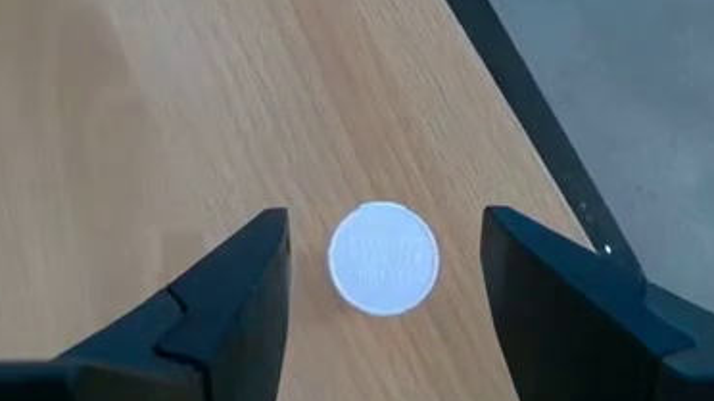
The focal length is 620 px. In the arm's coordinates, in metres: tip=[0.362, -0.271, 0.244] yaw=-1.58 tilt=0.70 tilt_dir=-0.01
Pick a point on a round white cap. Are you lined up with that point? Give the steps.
Round white cap: pixel (384, 256)
Where the gripper would land if lowered straight down: (384, 261)
Gap right in the picture ~ 0.001 m
Gap up in the picture ~ 0.001 m
Picture right, in the arm's axes = (cos(yaw), sin(yaw)) = (cos(-1.58), sin(-1.58)) = (-0.009, -1.000)
Picture up, in the arm's axes = (-sin(yaw), cos(yaw)) = (1.000, -0.009)
Move = gap right * picture right + gap up * picture up = 0.001 * (-0.009, -1.000) + 0.001 * (1.000, -0.009) = (0.001, -0.001) m
New position = tip + move = (0.362, -0.271) + (0.001, -0.001) = (0.363, -0.272) m
Distance to move = sqrt(0.001**2 + (-0.001)**2) = 0.001 m
Lined up (within 0.02 m)? 0.001 < 0.02, so yes
